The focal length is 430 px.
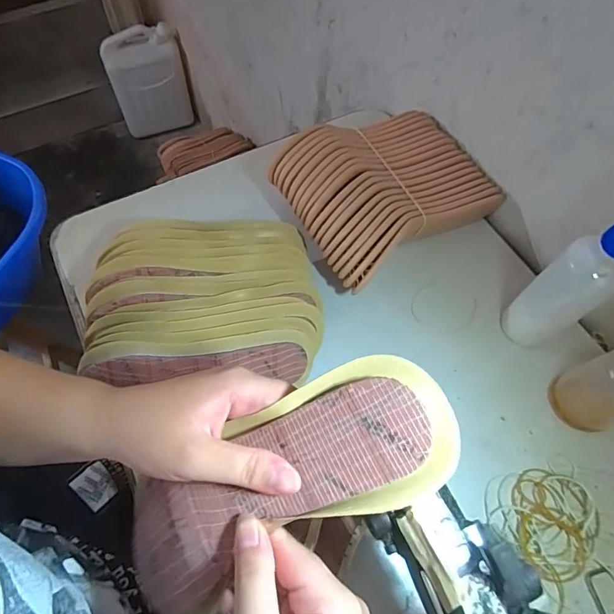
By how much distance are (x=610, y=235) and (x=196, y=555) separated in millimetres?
387

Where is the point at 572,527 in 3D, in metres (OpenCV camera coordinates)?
(0.246, 0.206, 0.411)

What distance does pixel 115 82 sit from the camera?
1.52m

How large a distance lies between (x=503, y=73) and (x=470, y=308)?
0.834ft

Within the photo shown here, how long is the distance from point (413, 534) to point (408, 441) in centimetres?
7.2

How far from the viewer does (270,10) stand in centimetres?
103.8

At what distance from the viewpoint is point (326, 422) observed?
23.4 cm

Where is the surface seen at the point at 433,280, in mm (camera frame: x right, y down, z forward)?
(154, -32, 547)

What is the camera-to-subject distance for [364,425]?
0.747ft

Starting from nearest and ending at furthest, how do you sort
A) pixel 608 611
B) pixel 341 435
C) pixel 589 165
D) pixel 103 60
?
pixel 341 435 → pixel 608 611 → pixel 589 165 → pixel 103 60

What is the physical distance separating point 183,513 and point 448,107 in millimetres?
572

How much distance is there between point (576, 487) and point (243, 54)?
1.23m

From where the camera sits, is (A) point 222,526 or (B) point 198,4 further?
(B) point 198,4

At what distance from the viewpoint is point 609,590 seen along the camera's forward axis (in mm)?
393

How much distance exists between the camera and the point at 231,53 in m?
1.22

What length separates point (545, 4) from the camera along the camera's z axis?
42.2 cm

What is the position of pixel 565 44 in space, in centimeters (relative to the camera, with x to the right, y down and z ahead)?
(23.0, -23.4, 41.9)

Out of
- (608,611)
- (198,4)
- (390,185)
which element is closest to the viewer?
(608,611)

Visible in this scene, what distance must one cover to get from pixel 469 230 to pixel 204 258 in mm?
338

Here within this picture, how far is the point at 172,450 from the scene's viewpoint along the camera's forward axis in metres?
0.22

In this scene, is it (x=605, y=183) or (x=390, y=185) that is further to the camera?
(x=390, y=185)

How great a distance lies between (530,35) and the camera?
446mm
